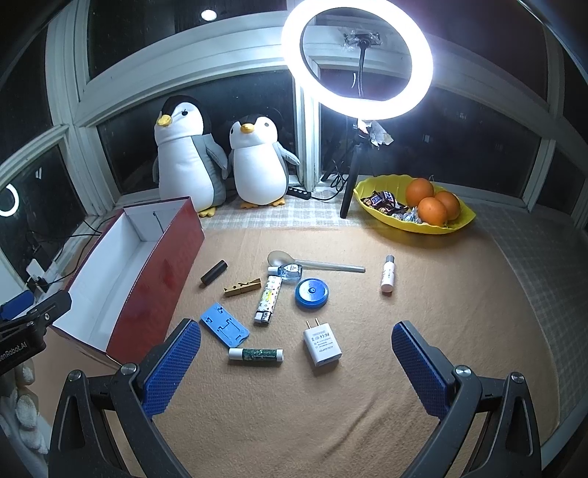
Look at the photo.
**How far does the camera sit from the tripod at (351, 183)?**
It's 45.7 cm away.

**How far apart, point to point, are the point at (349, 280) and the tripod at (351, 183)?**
Roughly 21.7 cm in a straight line.

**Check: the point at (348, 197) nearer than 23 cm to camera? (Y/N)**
N.

